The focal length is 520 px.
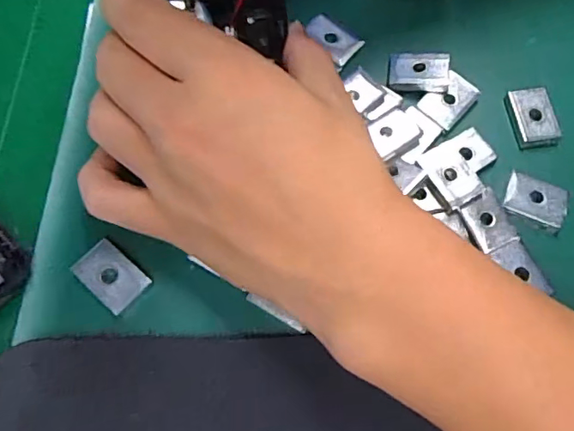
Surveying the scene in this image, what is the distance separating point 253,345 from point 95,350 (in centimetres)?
6.1

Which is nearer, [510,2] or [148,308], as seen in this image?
[148,308]

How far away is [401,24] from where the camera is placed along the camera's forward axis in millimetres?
268

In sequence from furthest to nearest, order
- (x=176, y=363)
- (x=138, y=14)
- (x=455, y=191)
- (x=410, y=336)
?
(x=455, y=191) > (x=176, y=363) > (x=138, y=14) > (x=410, y=336)

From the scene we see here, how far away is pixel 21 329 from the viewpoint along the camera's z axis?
0.208m

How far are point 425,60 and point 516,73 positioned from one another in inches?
1.80

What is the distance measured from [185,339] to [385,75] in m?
0.153

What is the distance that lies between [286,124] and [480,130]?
0.392ft

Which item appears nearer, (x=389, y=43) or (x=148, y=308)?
(x=148, y=308)

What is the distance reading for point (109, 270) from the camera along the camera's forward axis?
21.5 centimetres

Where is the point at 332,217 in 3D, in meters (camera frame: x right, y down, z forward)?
(0.014, 0.001, 0.166)

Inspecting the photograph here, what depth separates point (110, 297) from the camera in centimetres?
21.1

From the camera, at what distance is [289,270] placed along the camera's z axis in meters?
0.172

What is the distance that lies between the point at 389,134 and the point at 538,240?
83 mm

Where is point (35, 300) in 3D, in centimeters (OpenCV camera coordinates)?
(-10.2, 3.5, 21.5)

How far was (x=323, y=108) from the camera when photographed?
0.180 meters

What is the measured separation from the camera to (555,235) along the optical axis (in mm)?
233

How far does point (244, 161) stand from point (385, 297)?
0.200ft

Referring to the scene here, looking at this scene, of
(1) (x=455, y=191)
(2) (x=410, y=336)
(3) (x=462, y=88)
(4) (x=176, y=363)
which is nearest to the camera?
(2) (x=410, y=336)

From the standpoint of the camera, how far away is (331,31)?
0.262 meters

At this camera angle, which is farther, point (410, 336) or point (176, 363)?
point (176, 363)

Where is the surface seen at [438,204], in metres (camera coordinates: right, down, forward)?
(0.067, -0.005, 0.231)

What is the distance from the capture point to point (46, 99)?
0.276 m
